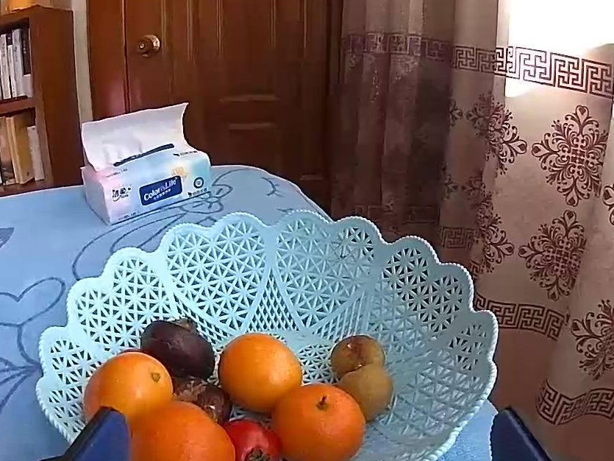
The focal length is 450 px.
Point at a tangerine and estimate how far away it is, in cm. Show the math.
Pixel: (317, 421)
Endpoints: (280, 443), (360, 408)
Size in pixels = √((360 - 280)² + (443 - 408)²) = 87 px
Actual size ≈ 3.7 cm
Depth = focal length × actual size / size in pixels = 450 × 3.7 / 87 = 19.1 cm
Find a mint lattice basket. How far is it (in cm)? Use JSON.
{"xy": [309, 278], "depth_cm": 29.4}
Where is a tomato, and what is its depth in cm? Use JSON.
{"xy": [256, 445], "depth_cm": 17.1}
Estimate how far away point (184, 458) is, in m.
0.142
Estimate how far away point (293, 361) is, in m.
0.212
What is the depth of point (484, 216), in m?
0.700
